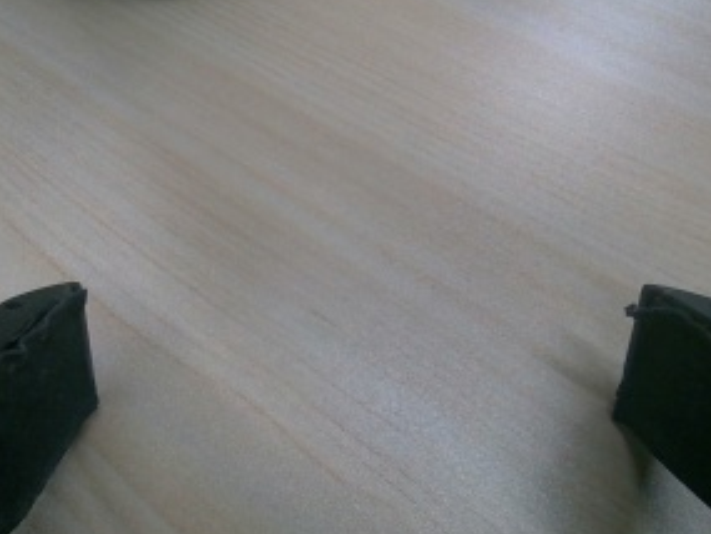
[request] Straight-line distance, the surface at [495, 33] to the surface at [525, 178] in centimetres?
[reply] 4.7cm.
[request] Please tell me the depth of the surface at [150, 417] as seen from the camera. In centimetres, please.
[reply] 9.2cm.
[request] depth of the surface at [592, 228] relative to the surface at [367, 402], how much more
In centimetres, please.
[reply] 2.3cm.
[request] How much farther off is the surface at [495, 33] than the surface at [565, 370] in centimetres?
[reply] 4.3cm.
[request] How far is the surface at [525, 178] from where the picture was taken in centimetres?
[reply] 12.4cm.
